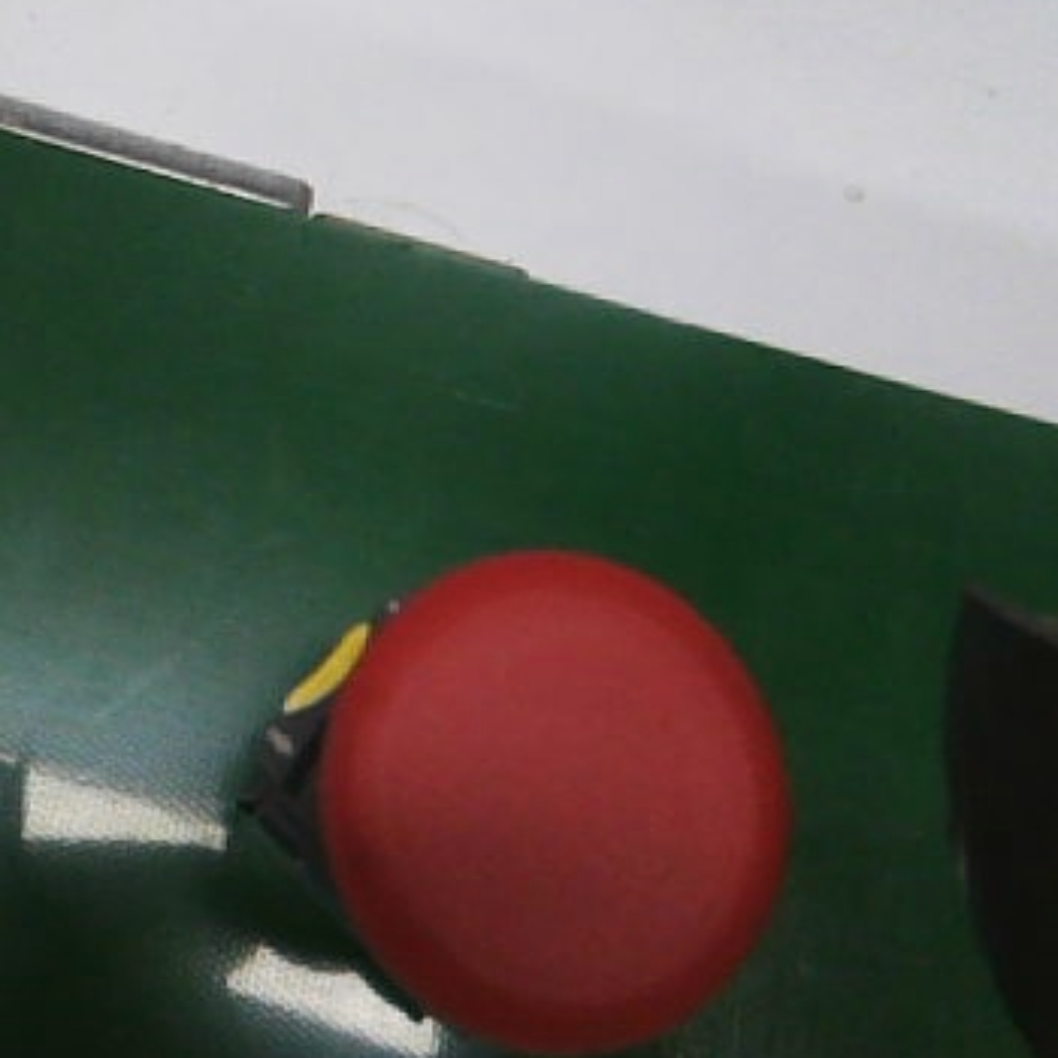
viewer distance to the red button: 0.116 metres
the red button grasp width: 0.038 metres
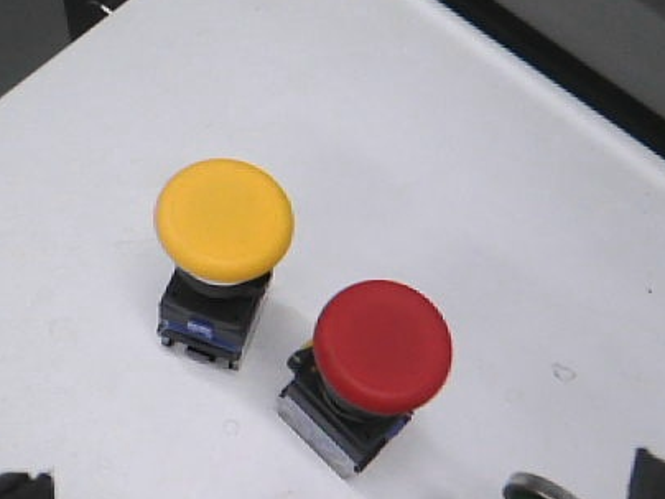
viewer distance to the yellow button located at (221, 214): 0.226 metres
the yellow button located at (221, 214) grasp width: 0.038 metres
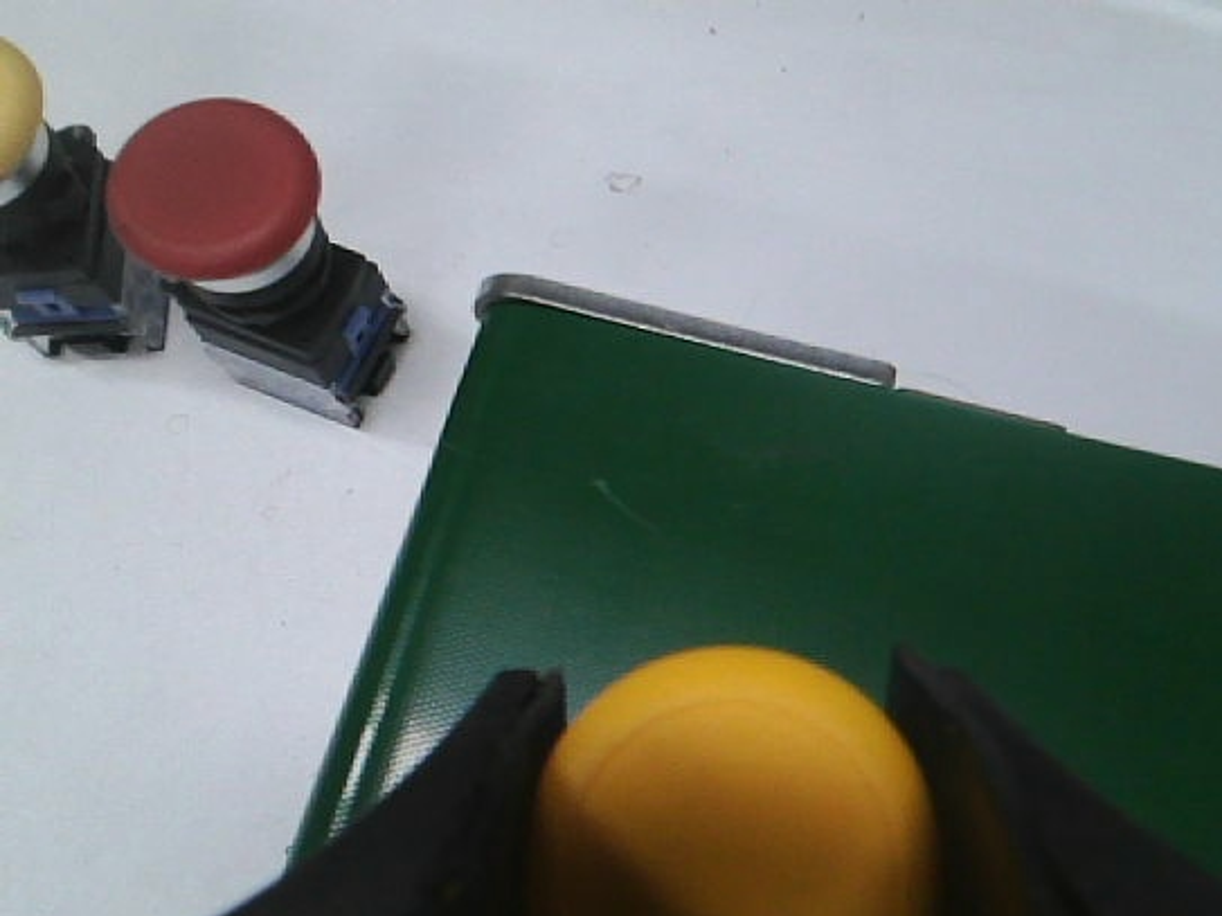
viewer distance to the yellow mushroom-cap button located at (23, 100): 0.218 metres
